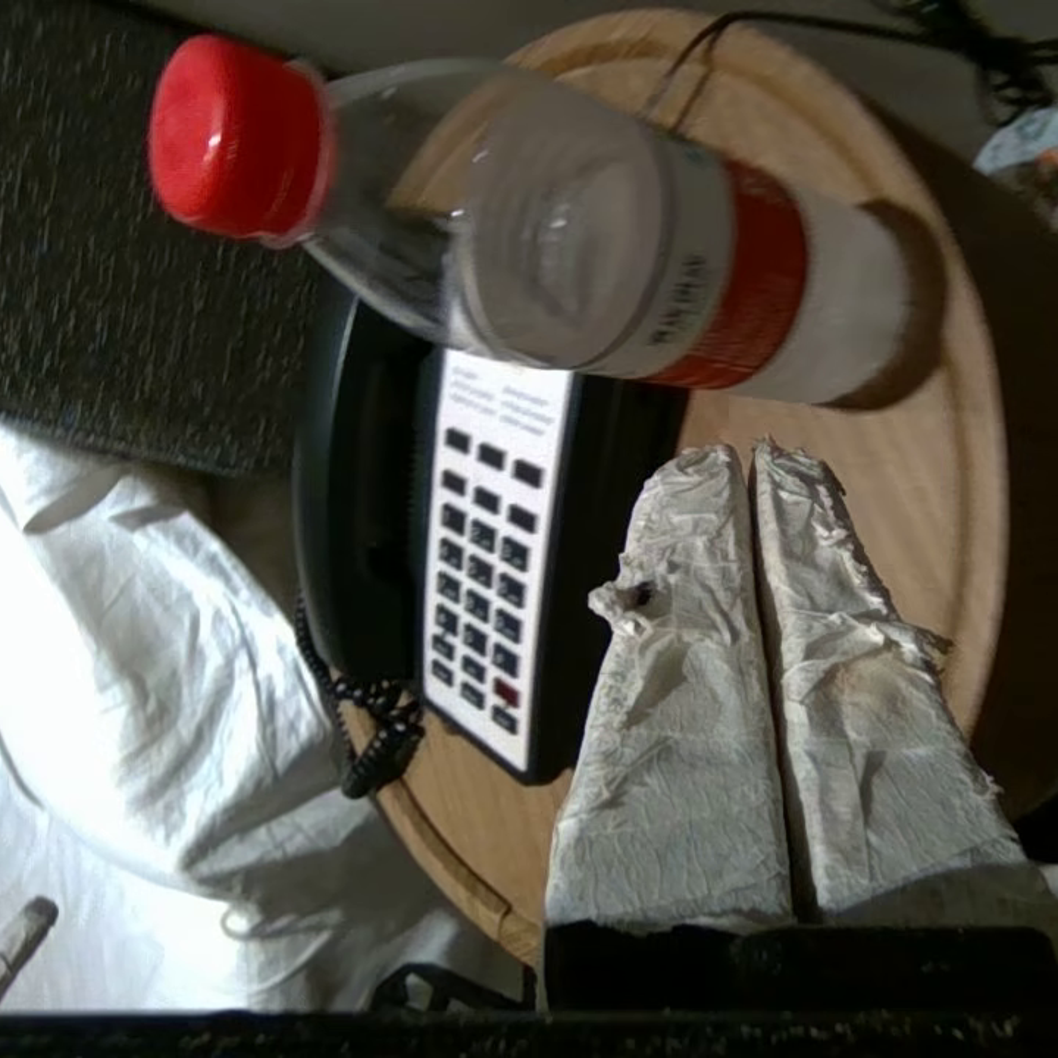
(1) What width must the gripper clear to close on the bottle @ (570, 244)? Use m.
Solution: 0.06 meters
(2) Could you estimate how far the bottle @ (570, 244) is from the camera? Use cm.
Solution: 20 centimeters
